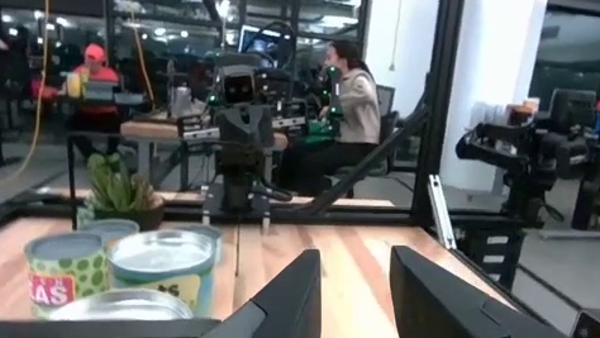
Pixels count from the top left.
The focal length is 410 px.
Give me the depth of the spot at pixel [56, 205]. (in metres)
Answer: approx. 0.723 metres
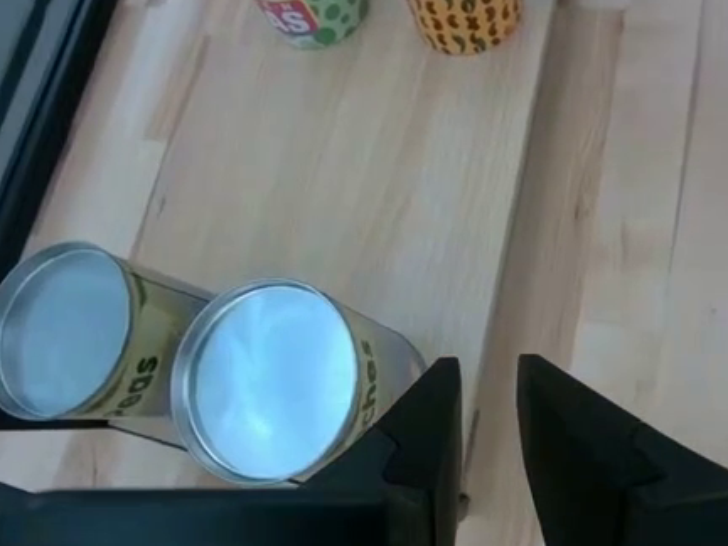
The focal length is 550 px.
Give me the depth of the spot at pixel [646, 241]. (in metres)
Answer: approx. 0.285 metres
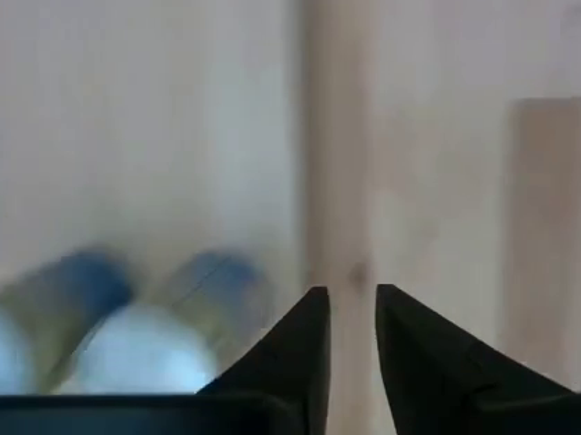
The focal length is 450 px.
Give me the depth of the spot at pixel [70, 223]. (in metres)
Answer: approx. 0.305 metres
